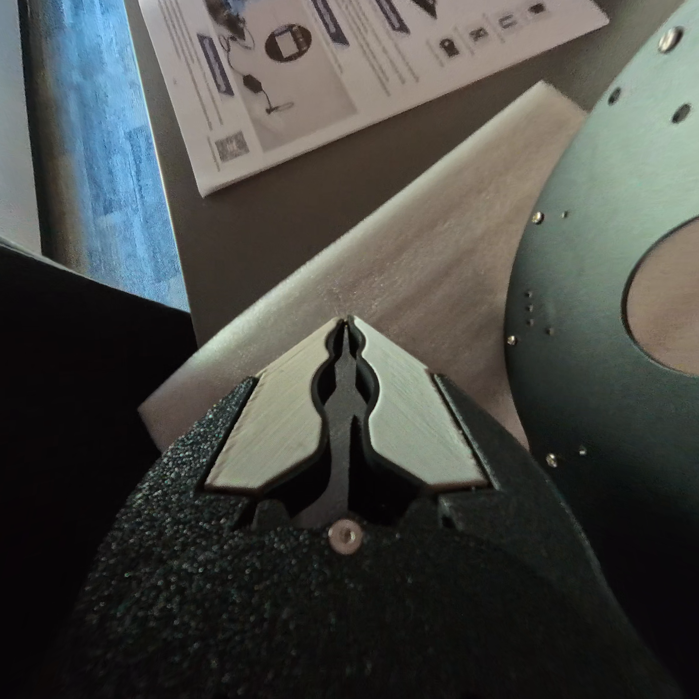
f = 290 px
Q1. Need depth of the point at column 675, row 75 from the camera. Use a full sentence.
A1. The camera is separated from the point at column 675, row 75 by 0.09 m.

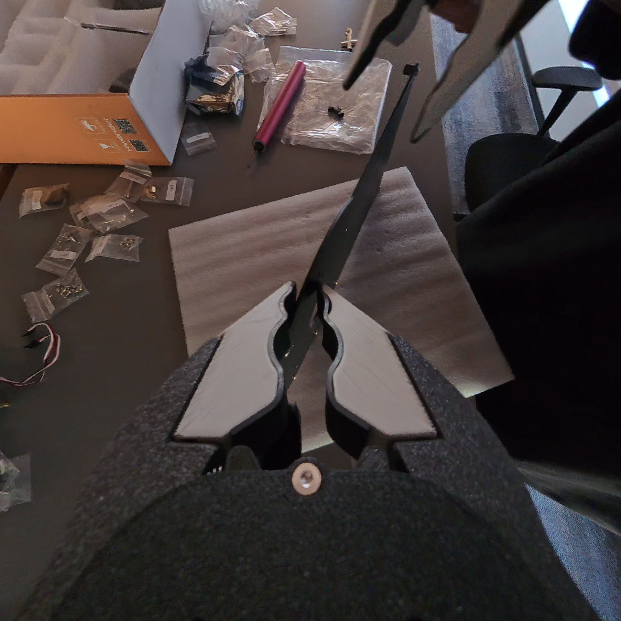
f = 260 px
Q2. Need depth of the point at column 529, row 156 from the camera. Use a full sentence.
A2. The camera is separated from the point at column 529, row 156 by 1.12 m.

